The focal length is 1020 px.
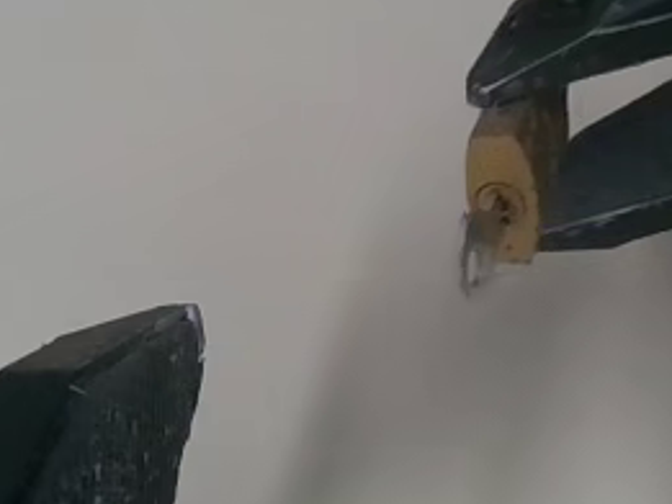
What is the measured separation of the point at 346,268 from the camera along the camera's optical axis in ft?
0.885

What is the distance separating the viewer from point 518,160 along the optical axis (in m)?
0.134

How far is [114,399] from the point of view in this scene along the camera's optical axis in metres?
0.082

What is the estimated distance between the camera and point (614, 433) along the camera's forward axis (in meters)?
0.236

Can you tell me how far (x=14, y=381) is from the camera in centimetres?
7.9

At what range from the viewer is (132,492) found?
0.085 m

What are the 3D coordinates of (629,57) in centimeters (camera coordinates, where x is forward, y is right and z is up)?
(13.8, 4.1, 2.7)

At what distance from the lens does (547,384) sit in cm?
24.6

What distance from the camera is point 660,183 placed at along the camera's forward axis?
0.154 metres

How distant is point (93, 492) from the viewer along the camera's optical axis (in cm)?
7.7

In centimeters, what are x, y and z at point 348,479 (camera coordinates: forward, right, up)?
(22.5, 0.3, -5.0)

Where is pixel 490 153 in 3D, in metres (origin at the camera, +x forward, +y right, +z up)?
(0.134, 0.021, 0.013)
